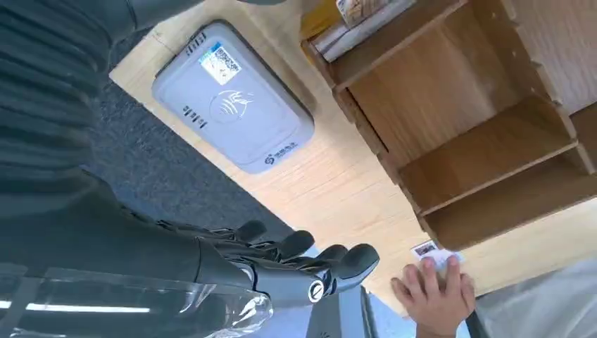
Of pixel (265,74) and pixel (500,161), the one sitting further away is pixel (265,74).
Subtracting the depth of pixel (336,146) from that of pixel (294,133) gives -4.4 centimeters.
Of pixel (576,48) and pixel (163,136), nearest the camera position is pixel (576,48).
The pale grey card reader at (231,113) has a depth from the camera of 26.0 centimeters.
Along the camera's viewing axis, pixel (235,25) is 24.3 centimeters out.
